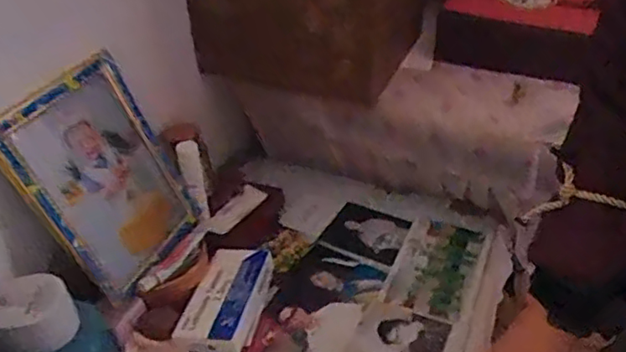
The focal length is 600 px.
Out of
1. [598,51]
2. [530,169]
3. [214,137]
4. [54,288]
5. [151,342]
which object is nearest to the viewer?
[598,51]

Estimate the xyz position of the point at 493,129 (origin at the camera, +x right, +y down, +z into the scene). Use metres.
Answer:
(0.202, -0.053, 0.653)

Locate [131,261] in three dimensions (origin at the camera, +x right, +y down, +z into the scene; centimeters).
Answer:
(-16.8, 8.1, 58.4)

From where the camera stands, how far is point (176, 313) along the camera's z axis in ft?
1.95

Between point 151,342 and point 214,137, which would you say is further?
point 214,137

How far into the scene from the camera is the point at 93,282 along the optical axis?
551 mm

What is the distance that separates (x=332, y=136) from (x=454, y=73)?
17.0cm

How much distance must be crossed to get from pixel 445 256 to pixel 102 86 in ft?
1.29

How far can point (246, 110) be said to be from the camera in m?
0.76

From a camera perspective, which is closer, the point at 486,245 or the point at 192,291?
the point at 192,291

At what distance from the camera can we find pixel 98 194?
0.57 m

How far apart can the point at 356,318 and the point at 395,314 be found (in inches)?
1.63

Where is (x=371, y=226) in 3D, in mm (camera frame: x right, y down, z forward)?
(71, 61, 715)

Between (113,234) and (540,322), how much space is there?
0.39m

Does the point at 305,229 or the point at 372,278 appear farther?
the point at 305,229

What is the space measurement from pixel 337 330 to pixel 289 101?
30.4 cm

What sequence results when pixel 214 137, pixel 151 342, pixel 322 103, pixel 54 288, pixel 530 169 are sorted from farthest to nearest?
pixel 214 137, pixel 322 103, pixel 530 169, pixel 151 342, pixel 54 288

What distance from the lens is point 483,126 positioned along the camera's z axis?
0.66 metres

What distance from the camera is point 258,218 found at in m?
0.71

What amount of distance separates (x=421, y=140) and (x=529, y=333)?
350 millimetres

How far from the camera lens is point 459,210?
0.73 m

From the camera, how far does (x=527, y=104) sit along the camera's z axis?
0.68 m

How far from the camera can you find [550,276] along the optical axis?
0.38 meters
